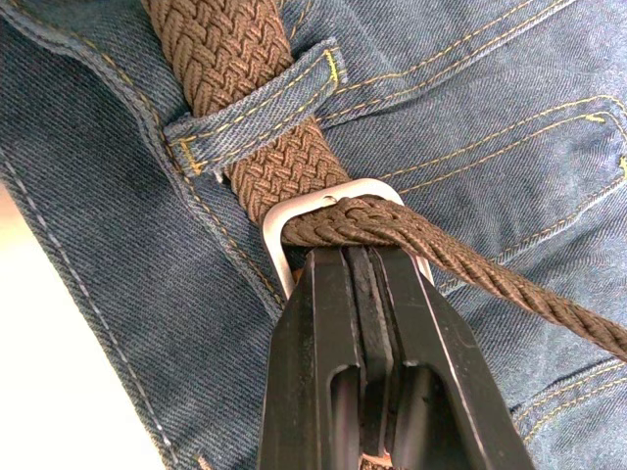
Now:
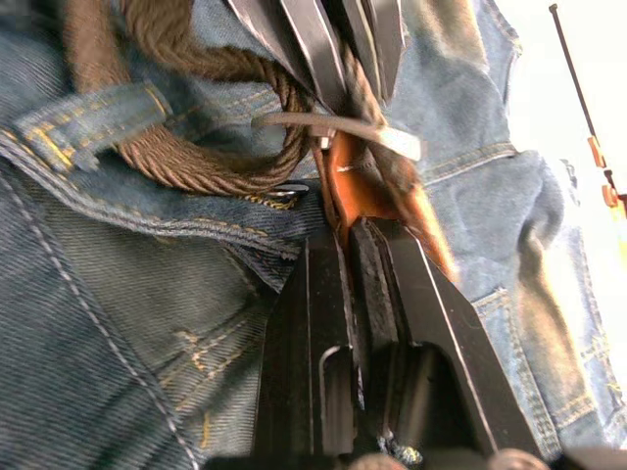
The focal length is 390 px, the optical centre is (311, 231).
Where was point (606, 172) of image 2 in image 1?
out of view
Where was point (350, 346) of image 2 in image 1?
on the gripper
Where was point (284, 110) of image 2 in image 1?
moved
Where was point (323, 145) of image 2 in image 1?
moved
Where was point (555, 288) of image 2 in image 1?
out of view
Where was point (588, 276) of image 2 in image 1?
out of view
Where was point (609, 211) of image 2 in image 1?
out of view
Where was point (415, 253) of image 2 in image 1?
on the gripper
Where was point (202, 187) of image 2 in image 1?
moved
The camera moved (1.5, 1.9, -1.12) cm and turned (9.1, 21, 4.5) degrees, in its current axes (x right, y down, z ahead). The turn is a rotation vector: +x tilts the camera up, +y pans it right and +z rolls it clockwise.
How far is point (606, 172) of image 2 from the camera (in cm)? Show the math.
Match in image 1: out of view, so can't triangulate
Depth ≈ 52.3 cm
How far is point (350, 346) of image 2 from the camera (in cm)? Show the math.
Match in image 1: it moves with the camera, so can't triangulate
Depth ≈ 6.0 cm
